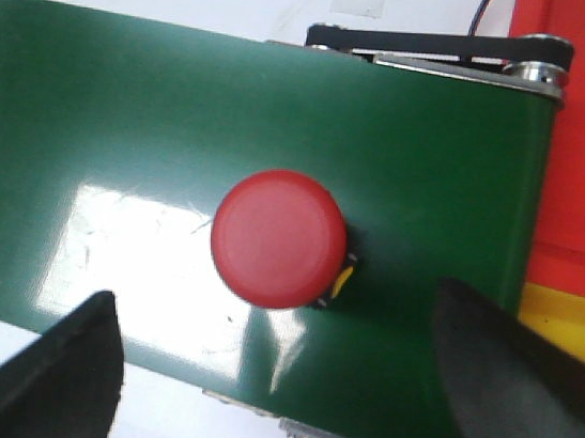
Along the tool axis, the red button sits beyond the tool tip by 17 mm.
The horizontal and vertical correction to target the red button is 1 mm to the left and 14 mm up.
